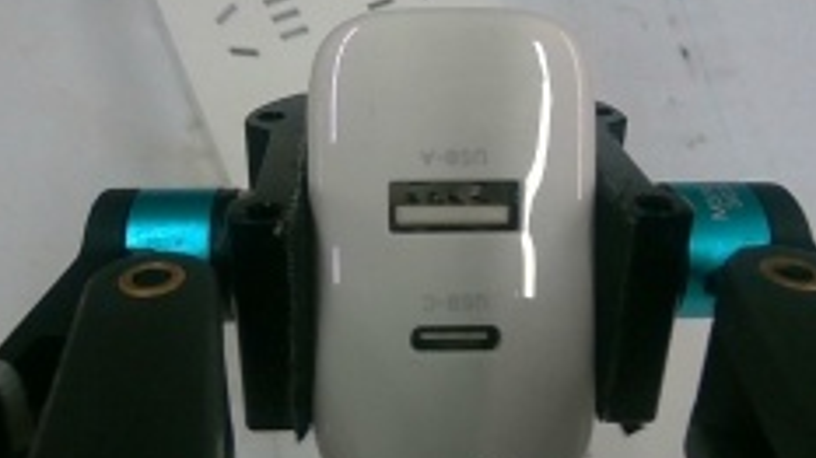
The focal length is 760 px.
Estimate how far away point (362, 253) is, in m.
0.090
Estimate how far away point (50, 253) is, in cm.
20.4
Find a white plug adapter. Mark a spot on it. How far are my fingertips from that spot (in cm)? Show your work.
Where the fingertips would meet: pixel (427, 242), depth ~ 11.2 cm
White plug adapter: pixel (453, 103), depth ~ 9.0 cm
Ahead = object depth - fingertip depth = 9.0 - 11.2 = -2.2 cm
Right of the fingertips ~ 0.1 cm
Down from the fingertips ~ -1.8 cm
Distance = sqrt(ahead**2 + right**2 + down**2) = sqrt((-2.2)**2 + 0.1**2 + (-1.8)**2) = 2.8 cm
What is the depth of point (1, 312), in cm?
19.6
